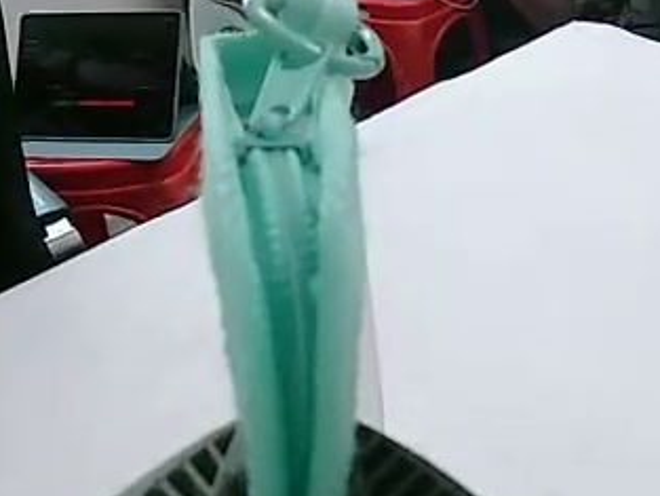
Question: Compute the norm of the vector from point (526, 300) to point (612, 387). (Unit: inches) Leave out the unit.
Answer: 2.4

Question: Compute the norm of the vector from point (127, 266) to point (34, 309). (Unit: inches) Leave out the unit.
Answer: 1.9

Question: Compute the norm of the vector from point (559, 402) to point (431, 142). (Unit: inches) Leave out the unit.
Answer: 8.3

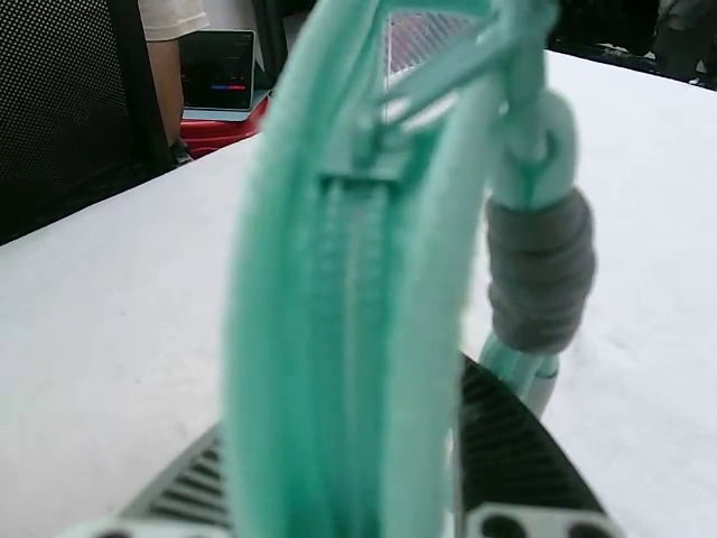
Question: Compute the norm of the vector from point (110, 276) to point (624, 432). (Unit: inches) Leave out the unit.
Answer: 13.0

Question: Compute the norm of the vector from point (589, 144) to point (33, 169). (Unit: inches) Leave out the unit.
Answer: 20.4

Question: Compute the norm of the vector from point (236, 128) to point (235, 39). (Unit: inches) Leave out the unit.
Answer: 8.5

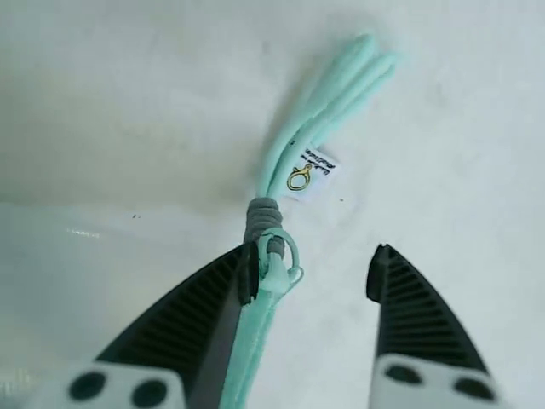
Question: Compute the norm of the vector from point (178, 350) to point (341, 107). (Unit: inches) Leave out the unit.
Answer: 5.1

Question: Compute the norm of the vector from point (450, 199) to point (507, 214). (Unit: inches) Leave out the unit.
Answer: 1.2

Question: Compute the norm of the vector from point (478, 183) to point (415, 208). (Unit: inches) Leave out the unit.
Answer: 1.3

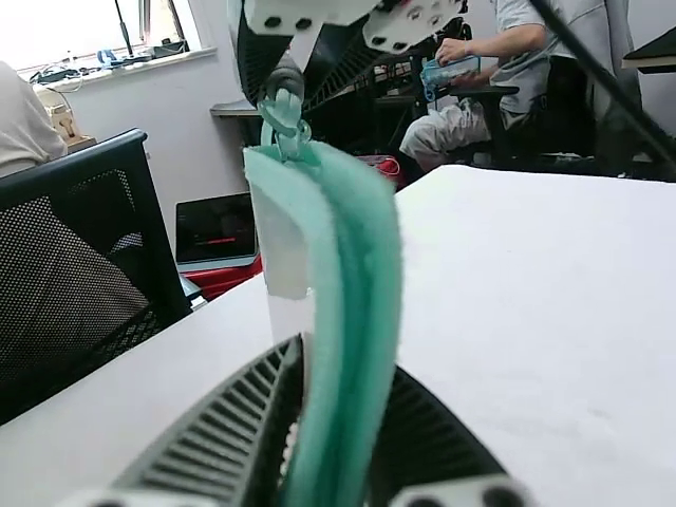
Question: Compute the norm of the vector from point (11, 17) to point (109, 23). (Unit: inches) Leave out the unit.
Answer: 13.6

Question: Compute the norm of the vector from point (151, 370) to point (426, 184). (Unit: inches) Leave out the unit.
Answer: 15.4

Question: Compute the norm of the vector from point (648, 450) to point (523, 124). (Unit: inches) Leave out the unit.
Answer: 57.9

